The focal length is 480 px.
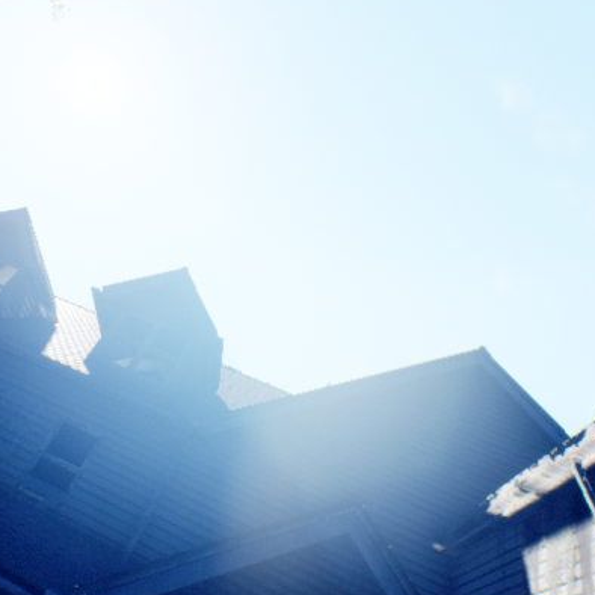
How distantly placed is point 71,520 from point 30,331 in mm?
4933

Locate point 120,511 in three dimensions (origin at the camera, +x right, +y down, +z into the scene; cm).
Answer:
(-332, 389, 899)

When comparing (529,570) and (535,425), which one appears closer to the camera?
(529,570)

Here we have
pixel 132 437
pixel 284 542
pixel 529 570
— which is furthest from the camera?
pixel 132 437

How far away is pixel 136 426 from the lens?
9.98 metres

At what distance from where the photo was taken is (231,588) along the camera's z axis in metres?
6.49

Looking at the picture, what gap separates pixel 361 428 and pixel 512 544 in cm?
365

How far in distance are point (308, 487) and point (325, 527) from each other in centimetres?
339

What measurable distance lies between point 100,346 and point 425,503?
7.67m

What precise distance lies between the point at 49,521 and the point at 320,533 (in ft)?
16.8

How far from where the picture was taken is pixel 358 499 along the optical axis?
6879mm

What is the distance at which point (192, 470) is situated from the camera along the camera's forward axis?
969cm

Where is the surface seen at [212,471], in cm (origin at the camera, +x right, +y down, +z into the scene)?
(-175, 338, 976)

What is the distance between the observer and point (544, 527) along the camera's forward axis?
283 inches

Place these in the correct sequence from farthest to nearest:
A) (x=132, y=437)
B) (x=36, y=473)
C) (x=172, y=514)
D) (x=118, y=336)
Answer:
(x=36, y=473), (x=118, y=336), (x=132, y=437), (x=172, y=514)

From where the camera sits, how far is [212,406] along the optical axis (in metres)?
11.5

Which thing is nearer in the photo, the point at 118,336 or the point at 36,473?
the point at 118,336

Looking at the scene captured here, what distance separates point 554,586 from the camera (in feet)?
21.6

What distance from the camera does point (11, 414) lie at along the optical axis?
9.58 metres

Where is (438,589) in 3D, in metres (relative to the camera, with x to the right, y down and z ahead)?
(2.36, 5.03, 9.37)

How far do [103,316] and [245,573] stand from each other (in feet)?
24.9

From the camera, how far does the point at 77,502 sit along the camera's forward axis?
29.3ft

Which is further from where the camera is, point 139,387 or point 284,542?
point 139,387
